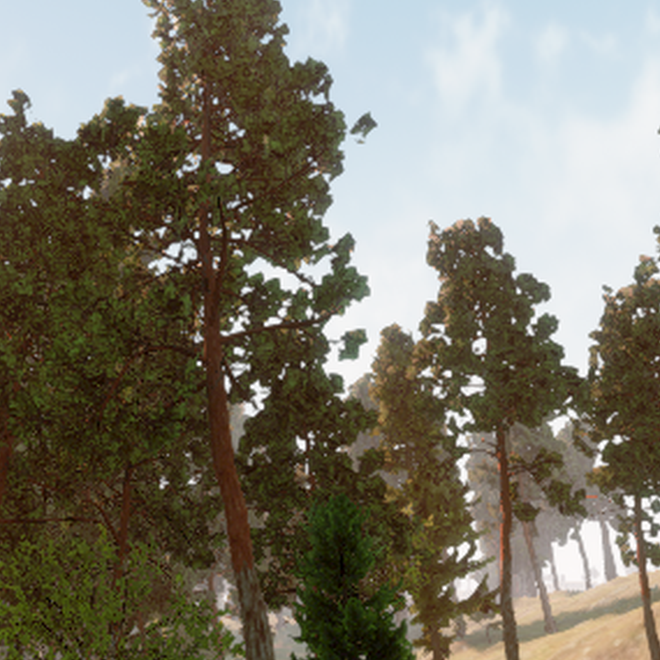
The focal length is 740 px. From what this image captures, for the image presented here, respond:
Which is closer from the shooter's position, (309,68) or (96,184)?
(96,184)

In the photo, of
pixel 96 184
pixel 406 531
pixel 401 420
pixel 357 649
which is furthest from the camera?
pixel 401 420

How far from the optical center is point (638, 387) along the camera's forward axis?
48.2m

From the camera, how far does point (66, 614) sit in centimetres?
3004

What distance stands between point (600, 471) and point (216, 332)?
1254 inches

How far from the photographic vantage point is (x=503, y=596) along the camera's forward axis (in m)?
45.9

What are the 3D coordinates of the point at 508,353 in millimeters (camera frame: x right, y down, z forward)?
(10157, 1605, 47620)

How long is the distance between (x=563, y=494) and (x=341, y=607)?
33001 millimetres

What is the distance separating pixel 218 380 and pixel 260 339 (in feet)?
29.2

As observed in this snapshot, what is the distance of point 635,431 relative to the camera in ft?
158

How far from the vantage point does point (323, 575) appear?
20.7 meters

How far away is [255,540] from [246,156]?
74.8 feet

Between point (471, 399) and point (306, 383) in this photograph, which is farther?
point (471, 399)

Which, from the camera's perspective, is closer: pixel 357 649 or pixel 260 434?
pixel 357 649

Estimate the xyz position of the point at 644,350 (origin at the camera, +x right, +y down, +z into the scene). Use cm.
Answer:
(1741, 146, 4710)

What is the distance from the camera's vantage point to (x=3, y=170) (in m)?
41.8

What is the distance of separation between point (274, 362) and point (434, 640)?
89.4 ft

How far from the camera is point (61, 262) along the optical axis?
41349mm

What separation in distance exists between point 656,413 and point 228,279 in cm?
2556

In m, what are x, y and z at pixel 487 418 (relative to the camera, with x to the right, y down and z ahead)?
(8.62, 5.28, 45.30)

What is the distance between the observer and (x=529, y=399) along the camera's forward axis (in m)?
46.1

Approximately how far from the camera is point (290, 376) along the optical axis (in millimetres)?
42860

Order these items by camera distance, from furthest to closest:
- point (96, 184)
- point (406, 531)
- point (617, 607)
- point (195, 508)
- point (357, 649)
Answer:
point (617, 607), point (195, 508), point (406, 531), point (96, 184), point (357, 649)
